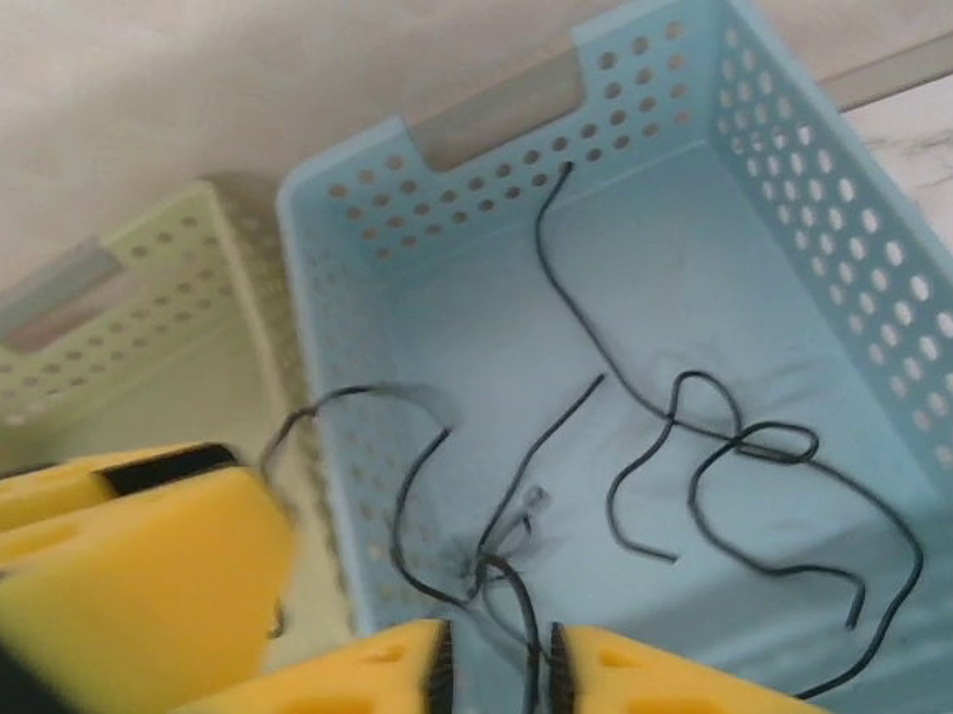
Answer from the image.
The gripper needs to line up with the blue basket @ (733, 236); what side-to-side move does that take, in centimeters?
Right by 10.8 cm

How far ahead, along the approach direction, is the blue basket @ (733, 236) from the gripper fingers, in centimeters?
About 24.3 cm

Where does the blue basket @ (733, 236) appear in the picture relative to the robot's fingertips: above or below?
Above

